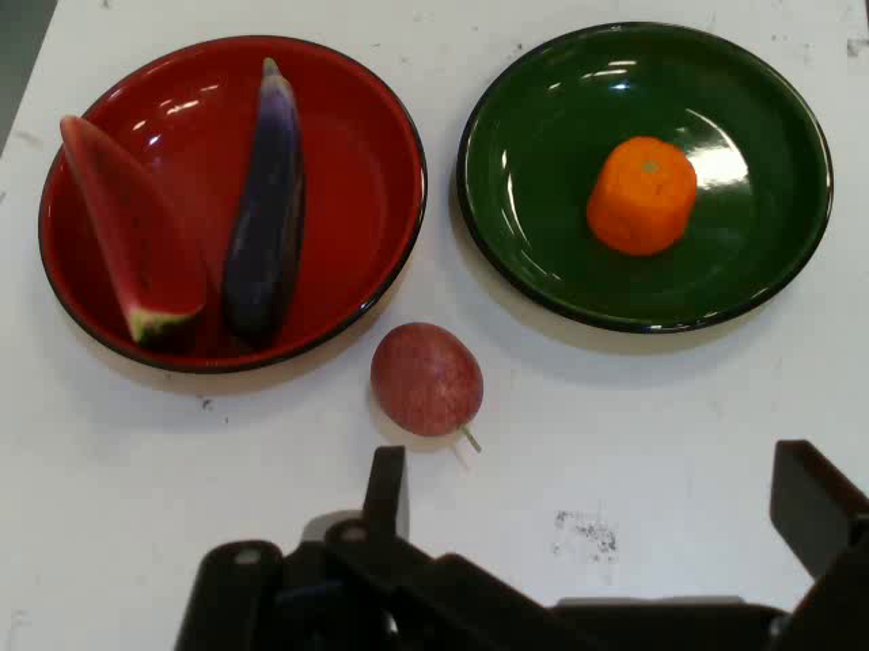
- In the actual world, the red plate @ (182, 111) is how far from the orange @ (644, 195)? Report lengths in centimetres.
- approx. 32.3 centimetres
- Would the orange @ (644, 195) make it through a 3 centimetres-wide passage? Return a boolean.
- false
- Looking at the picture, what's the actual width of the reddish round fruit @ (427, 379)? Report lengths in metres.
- approx. 0.065 metres
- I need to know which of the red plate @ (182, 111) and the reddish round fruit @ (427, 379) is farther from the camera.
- the red plate
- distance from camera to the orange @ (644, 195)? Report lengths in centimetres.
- approx. 48.1 centimetres
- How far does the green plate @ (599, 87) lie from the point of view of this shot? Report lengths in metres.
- approx. 0.569 metres
